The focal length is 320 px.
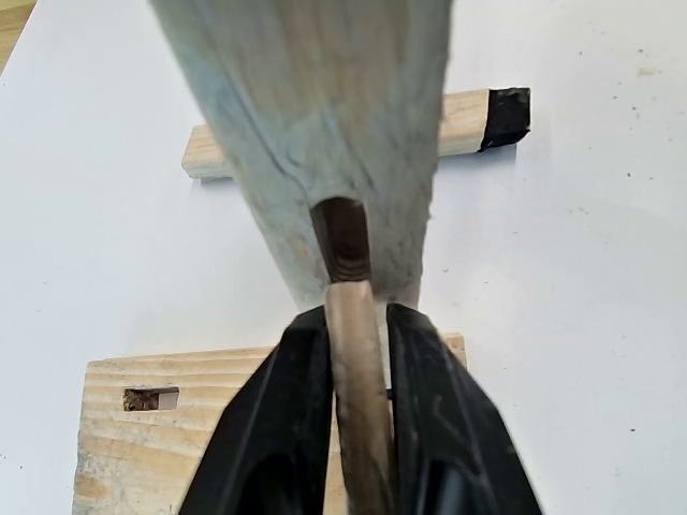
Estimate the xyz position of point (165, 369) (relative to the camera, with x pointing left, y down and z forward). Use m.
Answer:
(0.109, 0.051, 0.189)

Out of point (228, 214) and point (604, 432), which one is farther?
point (228, 214)

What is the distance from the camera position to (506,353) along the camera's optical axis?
0.189 metres

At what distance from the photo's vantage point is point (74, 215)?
0.268 metres

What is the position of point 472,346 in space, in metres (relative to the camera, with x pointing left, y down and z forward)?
(-0.071, 0.038, 0.193)

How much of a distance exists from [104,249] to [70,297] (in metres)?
0.045

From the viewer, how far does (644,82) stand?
8.34 inches

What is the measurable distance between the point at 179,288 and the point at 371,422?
0.692ft

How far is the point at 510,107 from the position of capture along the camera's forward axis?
0.199 metres

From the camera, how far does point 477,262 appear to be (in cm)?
20.4

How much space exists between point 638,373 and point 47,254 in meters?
0.420

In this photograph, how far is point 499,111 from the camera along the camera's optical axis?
20.0 centimetres

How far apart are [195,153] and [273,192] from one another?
0.204 meters

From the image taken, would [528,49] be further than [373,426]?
Yes

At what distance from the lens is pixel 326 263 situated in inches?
3.19

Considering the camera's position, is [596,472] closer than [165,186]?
Yes

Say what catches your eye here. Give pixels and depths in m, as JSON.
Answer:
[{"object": "thin wooden crossbar", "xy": [355, 366], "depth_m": 0.074}, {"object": "stool leg", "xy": [321, 119], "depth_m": 0.058}]

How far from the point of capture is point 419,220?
0.274 feet
